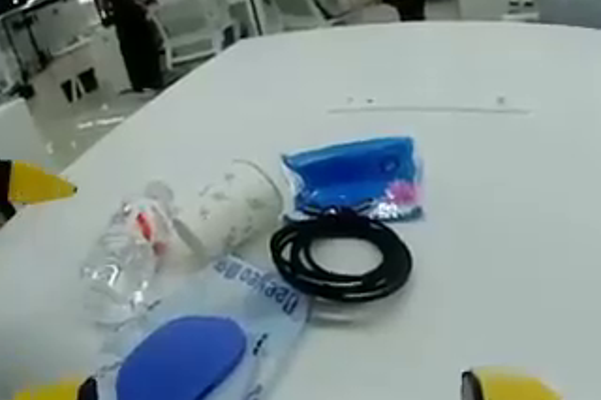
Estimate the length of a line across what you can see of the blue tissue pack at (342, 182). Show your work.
True size ≈ 12.0 cm
Edges: (294, 186), (419, 176)
Size in the image = √((419 − 294)² + (186 − 176)²) = 125 px
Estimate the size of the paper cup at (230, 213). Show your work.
True size ≈ 9.3 cm
Edges: (189, 249), (271, 179)
Size in the image = √((271 − 189)² + (249 − 179)²) = 108 px
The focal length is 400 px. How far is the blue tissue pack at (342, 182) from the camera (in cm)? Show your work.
Depth = focal length × true size ÷ size in the image = 400 × 12.0 ÷ 125 = 38.4 cm
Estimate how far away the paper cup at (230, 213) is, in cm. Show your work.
Depth = focal length × true size ÷ size in the image = 400 × 9.3 ÷ 108 = 34.4 cm
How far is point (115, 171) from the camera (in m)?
0.58
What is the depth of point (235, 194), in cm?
33.9
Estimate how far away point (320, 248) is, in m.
0.34
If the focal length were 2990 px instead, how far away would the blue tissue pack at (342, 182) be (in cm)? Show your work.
Depth = focal length × true size ÷ size in the image = 2990 × 12.0 ÷ 125 = 287.0 cm
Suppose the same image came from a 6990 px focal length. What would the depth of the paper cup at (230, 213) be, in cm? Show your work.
Depth = focal length × true size ÷ size in the image = 6990 × 9.3 ÷ 108 = 601.9 cm
